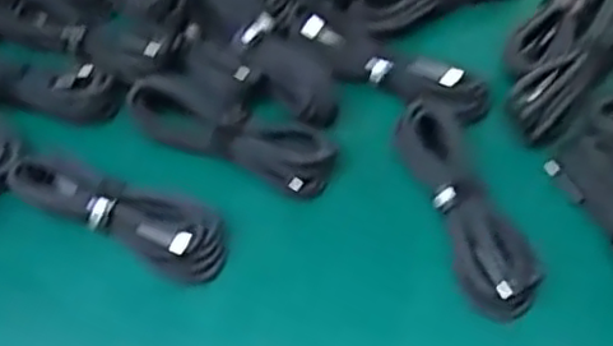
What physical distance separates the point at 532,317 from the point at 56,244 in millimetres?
228

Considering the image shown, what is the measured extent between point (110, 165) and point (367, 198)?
0.430 ft

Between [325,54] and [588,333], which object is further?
[325,54]

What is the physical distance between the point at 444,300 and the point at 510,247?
41 mm

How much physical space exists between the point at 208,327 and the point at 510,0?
260mm

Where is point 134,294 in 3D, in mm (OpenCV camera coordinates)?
(-81, 57, 369)

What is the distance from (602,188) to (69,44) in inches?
11.28

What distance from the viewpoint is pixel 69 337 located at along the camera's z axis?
1.212ft

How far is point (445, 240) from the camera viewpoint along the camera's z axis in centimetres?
37.4

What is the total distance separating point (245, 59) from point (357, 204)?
0.322ft

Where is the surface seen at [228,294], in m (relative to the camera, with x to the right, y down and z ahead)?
(-0.037, 0.057, 0.369)

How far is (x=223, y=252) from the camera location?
14.75 inches

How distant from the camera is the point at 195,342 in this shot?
0.364 meters

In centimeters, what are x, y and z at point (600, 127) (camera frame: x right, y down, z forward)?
(14.5, -2.3, 37.9)

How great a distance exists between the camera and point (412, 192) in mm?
384

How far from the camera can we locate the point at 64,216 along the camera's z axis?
15.08 inches

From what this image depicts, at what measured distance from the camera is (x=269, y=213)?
382 mm

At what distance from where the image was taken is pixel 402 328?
1.190 feet

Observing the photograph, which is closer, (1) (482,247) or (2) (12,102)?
(1) (482,247)

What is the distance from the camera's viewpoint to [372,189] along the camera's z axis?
0.386m

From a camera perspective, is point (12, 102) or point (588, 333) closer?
point (588, 333)
